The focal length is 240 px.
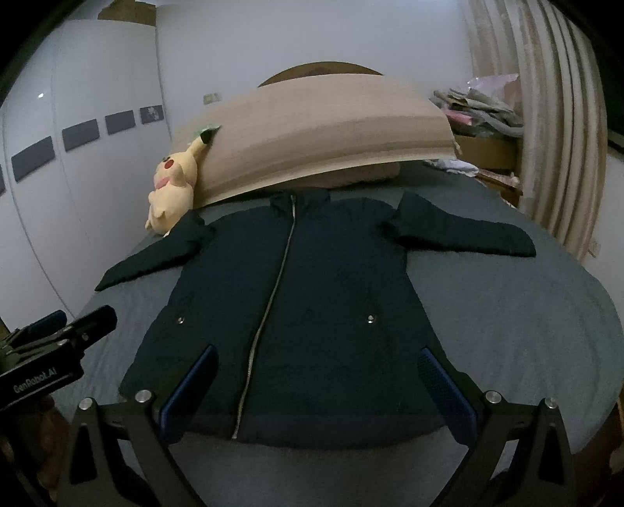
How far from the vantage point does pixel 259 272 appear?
44.8 centimetres

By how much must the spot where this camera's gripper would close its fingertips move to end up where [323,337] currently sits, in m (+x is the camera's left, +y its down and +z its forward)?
(-0.010, 0.041, 0.163)

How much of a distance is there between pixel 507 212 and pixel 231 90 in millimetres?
2053

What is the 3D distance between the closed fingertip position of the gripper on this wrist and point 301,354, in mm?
156

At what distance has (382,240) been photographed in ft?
1.527

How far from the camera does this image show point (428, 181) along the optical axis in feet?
2.787

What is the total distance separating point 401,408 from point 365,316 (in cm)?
13.9

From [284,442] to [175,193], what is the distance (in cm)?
75.4

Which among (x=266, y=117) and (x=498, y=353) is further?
(x=266, y=117)

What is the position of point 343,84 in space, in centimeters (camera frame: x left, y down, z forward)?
(-11.3, -74.3, 72.2)

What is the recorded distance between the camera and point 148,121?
1319 mm

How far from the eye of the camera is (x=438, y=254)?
17.17 inches

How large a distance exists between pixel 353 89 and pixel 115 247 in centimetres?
164.4

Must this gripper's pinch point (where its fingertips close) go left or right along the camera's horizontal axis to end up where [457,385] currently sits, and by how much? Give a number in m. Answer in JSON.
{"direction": "right", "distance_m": 0.053}

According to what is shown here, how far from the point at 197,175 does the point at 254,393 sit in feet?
2.617

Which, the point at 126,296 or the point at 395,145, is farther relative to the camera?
the point at 395,145

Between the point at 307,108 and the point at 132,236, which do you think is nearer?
the point at 307,108

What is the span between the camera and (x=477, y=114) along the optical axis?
0.947 metres

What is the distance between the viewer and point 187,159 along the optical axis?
0.684m

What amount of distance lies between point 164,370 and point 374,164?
2.744 feet

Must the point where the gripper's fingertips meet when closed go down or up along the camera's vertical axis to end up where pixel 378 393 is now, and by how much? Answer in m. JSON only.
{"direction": "down", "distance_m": 0.087}

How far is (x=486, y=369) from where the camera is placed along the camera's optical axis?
0.764 ft

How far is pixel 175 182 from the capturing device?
655 mm

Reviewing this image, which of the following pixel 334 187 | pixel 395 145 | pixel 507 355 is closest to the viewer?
pixel 507 355

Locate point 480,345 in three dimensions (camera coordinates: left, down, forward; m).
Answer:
(-0.228, 0.097, 0.264)

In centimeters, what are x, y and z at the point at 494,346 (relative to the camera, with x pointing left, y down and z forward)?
(-25.1, 10.0, 25.6)

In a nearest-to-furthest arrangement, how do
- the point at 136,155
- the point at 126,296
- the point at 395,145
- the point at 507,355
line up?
1. the point at 507,355
2. the point at 126,296
3. the point at 395,145
4. the point at 136,155
